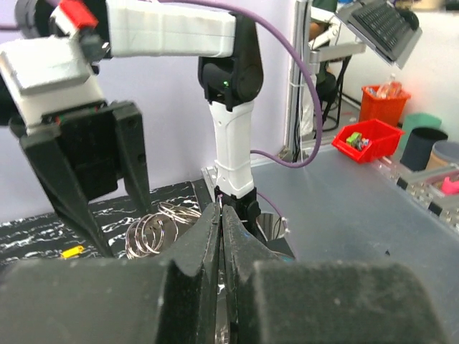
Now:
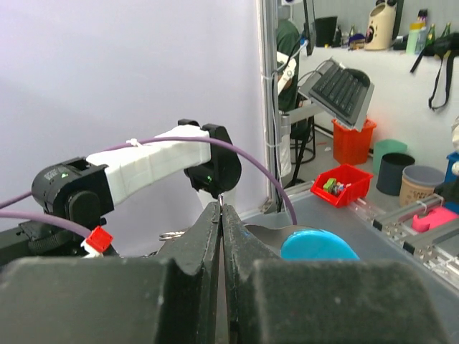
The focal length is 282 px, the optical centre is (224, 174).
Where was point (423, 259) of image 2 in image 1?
[450, 222]
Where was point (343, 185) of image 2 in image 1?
[368, 141]
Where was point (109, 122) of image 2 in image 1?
hidden
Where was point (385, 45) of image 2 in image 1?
[436, 5]
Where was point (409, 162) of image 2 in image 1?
[442, 137]
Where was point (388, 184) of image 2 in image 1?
[414, 158]
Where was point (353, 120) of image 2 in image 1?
[395, 56]
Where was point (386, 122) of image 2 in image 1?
[421, 93]
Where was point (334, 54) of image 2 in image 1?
hidden
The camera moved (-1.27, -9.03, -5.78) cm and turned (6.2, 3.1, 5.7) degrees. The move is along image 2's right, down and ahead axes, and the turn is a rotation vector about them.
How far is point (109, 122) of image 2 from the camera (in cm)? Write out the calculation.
Match in image 1: hidden, so can't triangulate
Depth by eye ~ 70.8 cm
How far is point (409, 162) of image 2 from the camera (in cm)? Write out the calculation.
Match in image 1: (442, 137)
Lens distortion: small
With the camera's turn undone = (442, 137) rotated by (-6.2, -3.1, -5.7) degrees = (413, 149)
Parallax in y = 149 - 162 = -13 px
Pixels from centre = 149 - 174 = -25 px
Depth = (focal length * move down - pixels from centre * move ahead) / parallax = (282 * (-9.03) - (-25) * (-5.78)) / (-13) = (-2546.46 - 144.5) / (-13) = -2690.96 / (-13) = 207.0 cm
